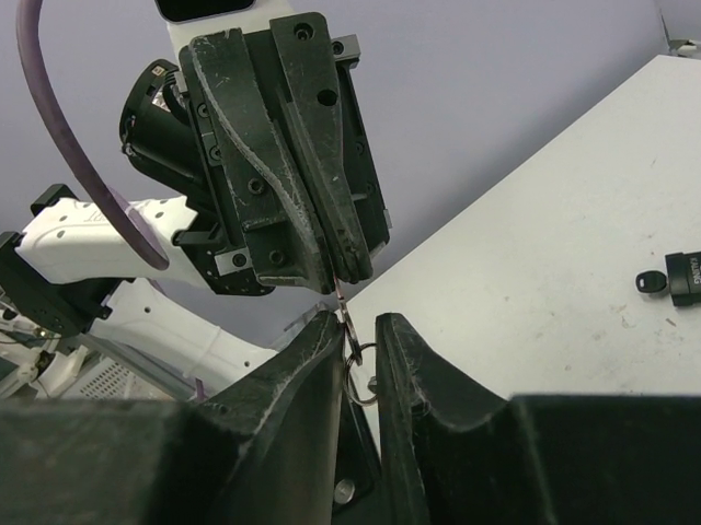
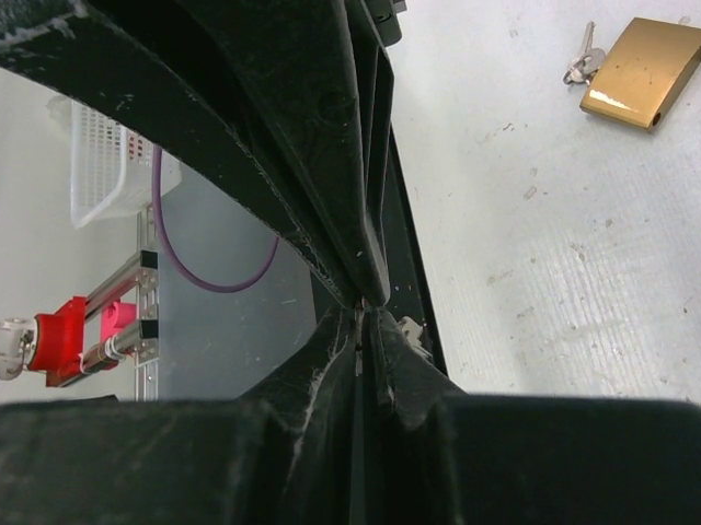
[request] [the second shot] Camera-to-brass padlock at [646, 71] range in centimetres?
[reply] About 29.5 centimeters.
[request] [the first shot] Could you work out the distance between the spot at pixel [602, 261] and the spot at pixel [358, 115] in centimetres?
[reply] About 46.4 centimeters.
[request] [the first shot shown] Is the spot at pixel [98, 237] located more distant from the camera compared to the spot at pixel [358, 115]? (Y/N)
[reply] Y.
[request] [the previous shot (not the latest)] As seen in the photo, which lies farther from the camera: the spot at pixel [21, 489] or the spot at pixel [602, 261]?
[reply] The spot at pixel [602, 261].
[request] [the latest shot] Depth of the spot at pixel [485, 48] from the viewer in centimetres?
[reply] About 40.8 centimeters.
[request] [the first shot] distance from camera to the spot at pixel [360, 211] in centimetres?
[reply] About 20.4 centimeters.
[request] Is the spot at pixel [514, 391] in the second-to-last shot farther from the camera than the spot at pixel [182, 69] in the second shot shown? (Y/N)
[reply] Y.
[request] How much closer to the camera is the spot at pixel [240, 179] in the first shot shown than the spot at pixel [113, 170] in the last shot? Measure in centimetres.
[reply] 67.3 centimeters.
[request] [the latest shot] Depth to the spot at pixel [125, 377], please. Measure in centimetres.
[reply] About 92.2 centimeters.
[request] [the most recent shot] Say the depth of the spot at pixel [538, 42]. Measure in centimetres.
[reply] About 37.3 centimeters.
